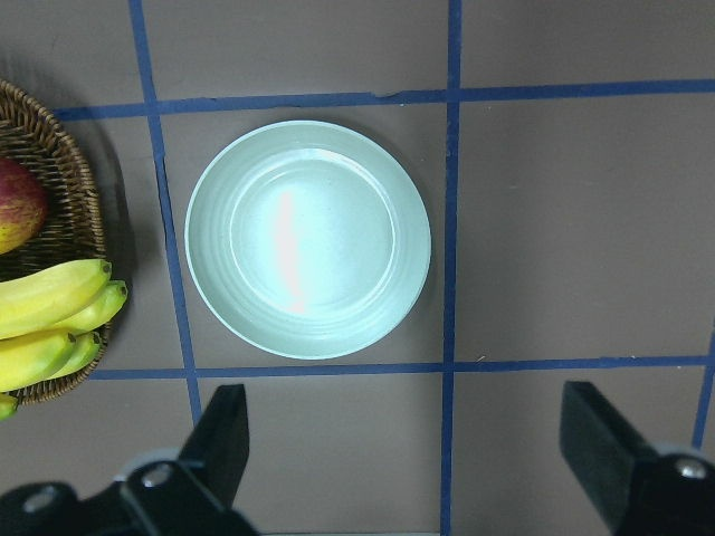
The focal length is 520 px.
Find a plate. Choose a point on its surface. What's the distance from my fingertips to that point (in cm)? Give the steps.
Where the fingertips would meet: at (404, 393), depth ≈ 15.9 cm
Plate: at (306, 237), depth ≈ 43.7 cm
Ahead = object depth - fingertip depth = 43.7 - 15.9 = 27.8 cm
Right of the fingertips ≈ -6.1 cm
Down from the fingertips ≈ -6.3 cm
Total distance = sqrt(ahead^2 + right^2 + down^2) = sqrt(27.8^2 + (-6.1)^2 + (-6.3)^2) = 29.2 cm
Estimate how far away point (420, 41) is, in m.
0.396
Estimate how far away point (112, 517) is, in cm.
9.5
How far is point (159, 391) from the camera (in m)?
0.492
